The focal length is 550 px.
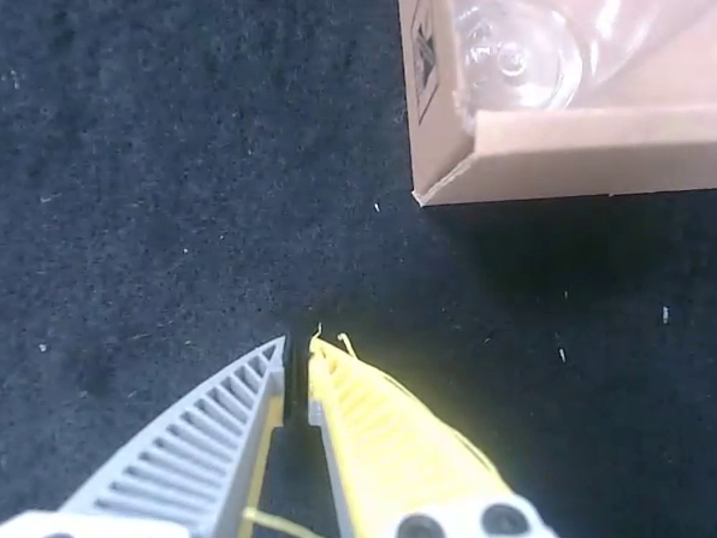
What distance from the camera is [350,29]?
144mm

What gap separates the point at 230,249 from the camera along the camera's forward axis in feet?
0.453

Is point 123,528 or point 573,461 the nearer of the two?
point 123,528

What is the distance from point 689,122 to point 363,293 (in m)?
0.077

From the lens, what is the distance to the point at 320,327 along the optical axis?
13.8cm

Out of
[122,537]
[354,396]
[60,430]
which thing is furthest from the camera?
[60,430]

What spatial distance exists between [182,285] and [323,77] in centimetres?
6.5

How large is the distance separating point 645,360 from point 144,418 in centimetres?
12.7

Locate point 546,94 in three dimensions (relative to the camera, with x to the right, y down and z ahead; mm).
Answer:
(49, -45, 143)

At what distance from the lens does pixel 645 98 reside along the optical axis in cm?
14.4

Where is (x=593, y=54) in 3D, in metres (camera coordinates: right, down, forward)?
(0.061, -0.056, 0.145)

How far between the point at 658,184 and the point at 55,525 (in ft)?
0.463

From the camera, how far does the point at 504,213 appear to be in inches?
5.63

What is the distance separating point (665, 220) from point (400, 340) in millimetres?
73

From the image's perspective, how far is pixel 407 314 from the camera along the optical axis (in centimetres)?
13.9

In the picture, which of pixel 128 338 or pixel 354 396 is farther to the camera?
pixel 128 338

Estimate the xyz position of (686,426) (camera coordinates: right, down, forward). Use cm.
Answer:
(8.3, 4.0, 14.1)

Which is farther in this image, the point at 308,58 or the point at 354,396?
the point at 308,58

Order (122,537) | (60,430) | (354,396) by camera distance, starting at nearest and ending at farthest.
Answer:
(122,537) < (354,396) < (60,430)

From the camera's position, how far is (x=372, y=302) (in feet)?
0.456

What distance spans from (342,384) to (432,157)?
2.03 inches

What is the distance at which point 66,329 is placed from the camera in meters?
0.134

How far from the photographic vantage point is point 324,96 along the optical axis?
0.142 m
